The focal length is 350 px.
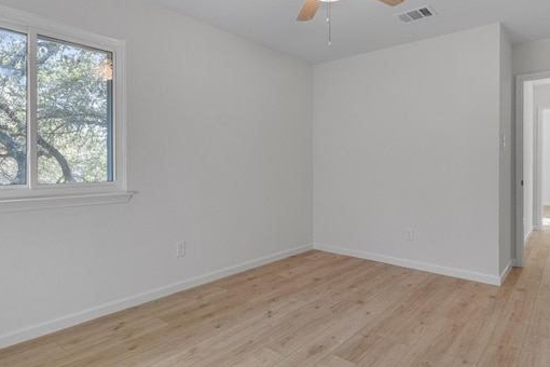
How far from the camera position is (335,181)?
14.7ft

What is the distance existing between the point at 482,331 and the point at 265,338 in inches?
58.2

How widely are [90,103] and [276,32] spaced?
1.88 m

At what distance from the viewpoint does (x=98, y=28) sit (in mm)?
2596

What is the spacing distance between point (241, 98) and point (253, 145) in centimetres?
52

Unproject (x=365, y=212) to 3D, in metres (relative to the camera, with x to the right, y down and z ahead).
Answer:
(1.09, 0.34, 4.24)

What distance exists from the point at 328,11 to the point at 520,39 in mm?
2235

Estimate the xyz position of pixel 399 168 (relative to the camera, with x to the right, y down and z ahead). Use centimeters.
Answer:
(140, -17, 393)

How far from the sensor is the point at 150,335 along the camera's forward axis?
7.95 ft

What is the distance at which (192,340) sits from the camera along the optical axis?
2.35m

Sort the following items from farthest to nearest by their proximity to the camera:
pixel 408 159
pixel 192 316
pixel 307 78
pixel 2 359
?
pixel 307 78, pixel 408 159, pixel 192 316, pixel 2 359

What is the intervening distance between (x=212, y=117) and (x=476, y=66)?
2.60 metres

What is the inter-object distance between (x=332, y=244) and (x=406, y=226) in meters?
1.01

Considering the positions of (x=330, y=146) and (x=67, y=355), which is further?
(x=330, y=146)

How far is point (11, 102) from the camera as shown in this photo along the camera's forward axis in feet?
7.44

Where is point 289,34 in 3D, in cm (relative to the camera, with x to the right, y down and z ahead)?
(15, -152, 352)

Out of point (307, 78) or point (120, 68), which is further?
point (307, 78)

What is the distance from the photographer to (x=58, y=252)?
8.07 ft

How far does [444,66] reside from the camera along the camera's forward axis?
354cm

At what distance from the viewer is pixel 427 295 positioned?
3.10 meters

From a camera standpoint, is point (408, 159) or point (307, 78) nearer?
point (408, 159)

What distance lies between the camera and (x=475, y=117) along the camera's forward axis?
339 cm

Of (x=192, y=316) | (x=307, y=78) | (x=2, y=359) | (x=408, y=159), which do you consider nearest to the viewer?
(x=2, y=359)
